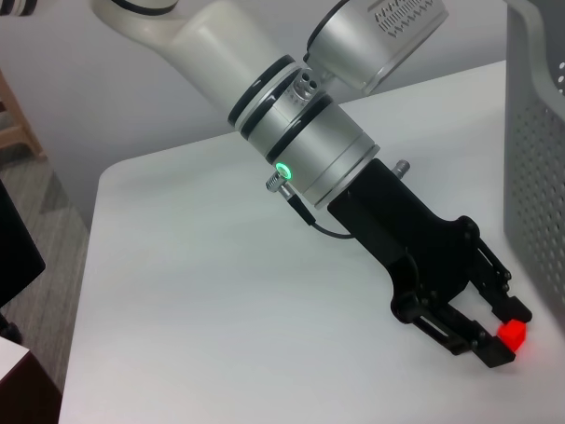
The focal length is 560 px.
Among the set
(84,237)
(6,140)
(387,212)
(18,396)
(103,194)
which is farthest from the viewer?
(6,140)

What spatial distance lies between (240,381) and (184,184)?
0.258m

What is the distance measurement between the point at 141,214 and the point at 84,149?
16.4cm

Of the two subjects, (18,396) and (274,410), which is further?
(18,396)

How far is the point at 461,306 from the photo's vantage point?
392mm

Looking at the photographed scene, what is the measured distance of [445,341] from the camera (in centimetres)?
33.9

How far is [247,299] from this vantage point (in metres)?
0.438

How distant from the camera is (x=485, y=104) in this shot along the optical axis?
582 mm

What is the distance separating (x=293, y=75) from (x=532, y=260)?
0.653 feet

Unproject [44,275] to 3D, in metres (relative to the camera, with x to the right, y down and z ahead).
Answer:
(-0.697, 0.186, 1.665)

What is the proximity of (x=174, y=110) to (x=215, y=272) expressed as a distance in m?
0.256

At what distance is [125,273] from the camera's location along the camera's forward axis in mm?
492

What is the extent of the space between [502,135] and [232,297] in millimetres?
297

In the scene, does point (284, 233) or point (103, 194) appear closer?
point (284, 233)

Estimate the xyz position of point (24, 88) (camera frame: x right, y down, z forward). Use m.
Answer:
(-0.279, -0.133, 0.619)

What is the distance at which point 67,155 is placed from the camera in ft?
2.199

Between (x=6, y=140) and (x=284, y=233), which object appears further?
(x=6, y=140)

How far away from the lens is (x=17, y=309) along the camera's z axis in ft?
5.190

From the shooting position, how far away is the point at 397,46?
1.047ft

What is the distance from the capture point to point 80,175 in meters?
0.688

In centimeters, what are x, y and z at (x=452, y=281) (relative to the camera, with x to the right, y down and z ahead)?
(10.2, 4.2, 33.8)

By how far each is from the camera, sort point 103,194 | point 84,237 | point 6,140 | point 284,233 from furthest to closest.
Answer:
point 6,140 > point 84,237 > point 103,194 > point 284,233

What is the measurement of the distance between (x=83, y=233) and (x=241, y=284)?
4.762 ft
